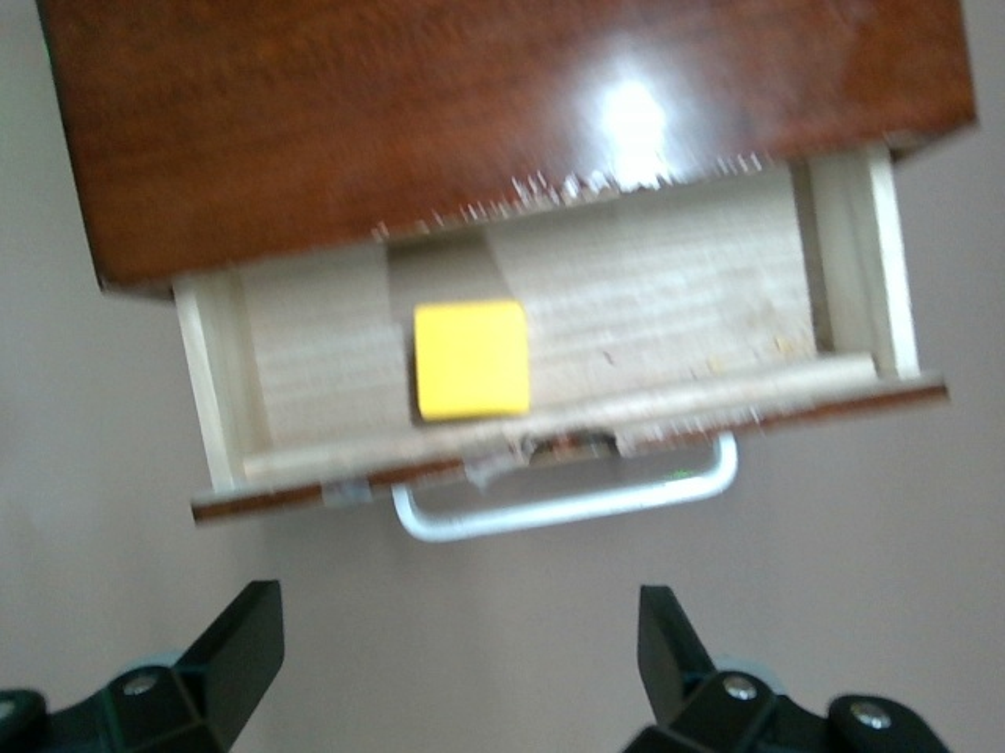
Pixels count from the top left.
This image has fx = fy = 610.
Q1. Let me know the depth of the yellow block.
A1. 26.8 cm.

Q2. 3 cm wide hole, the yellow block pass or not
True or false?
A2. False.

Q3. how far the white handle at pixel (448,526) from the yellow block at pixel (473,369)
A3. 8.1 cm.

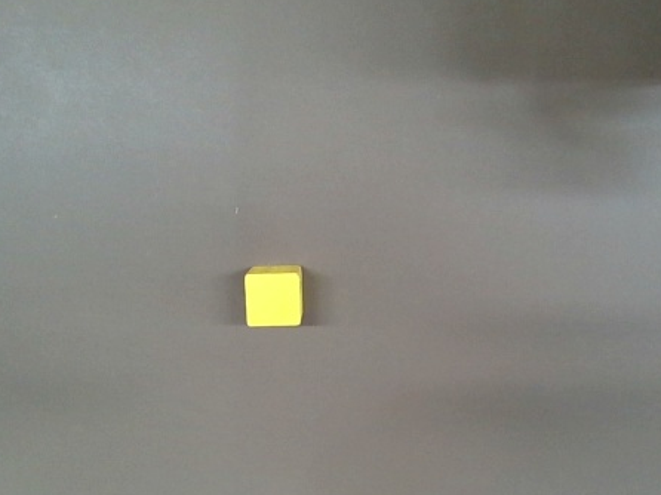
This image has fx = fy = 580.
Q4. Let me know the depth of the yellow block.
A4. 52.1 cm.

